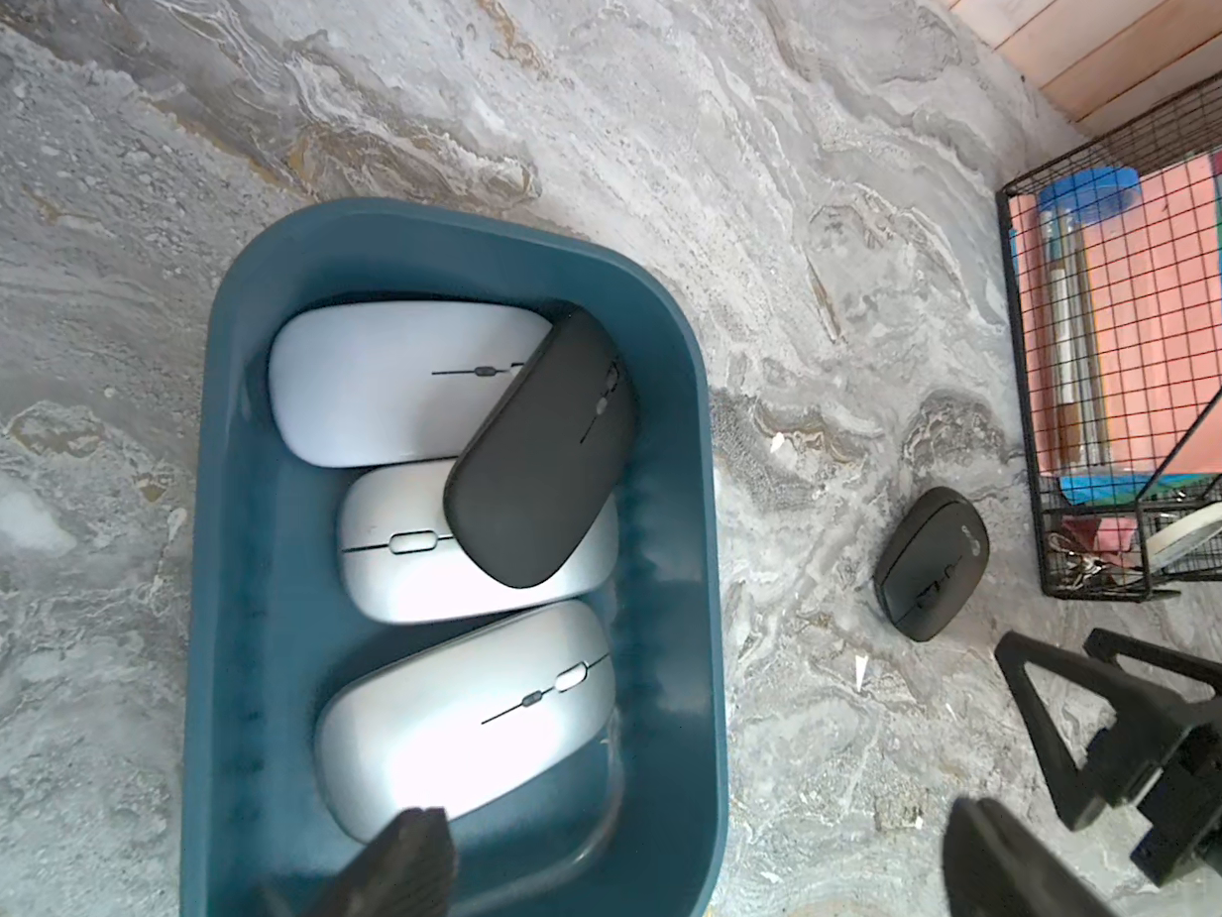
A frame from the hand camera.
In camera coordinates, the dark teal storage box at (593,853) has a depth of 27.9 cm.
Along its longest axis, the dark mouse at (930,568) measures 8.5 cm.
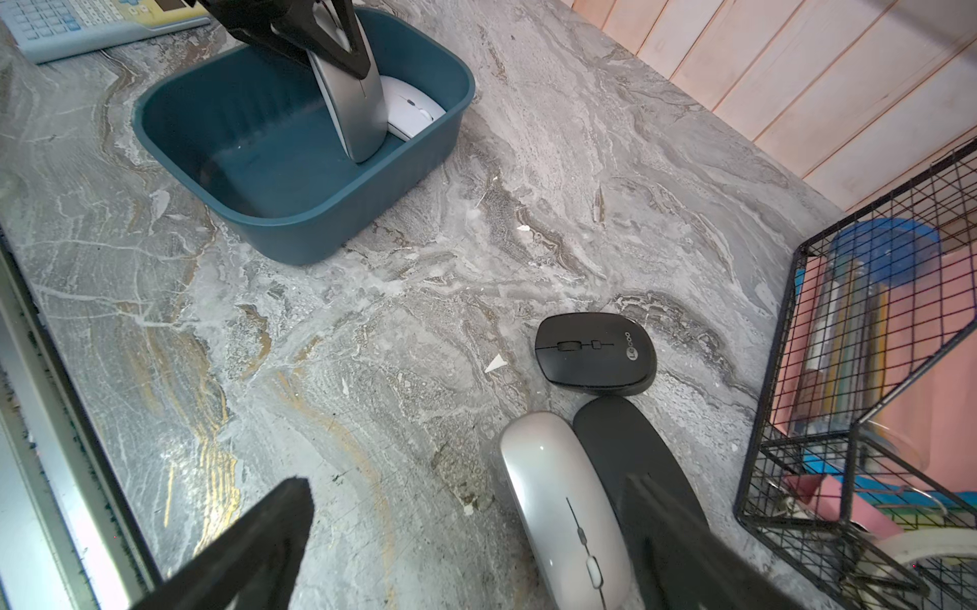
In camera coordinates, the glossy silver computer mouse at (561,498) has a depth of 20.9 cm.
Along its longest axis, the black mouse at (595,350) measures 9.0 cm.
